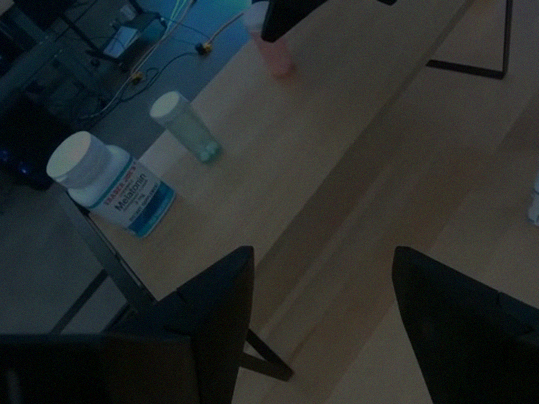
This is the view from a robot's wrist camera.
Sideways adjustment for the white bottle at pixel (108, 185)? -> left: 5.5 inches
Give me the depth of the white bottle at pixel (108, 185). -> 10.2 inches
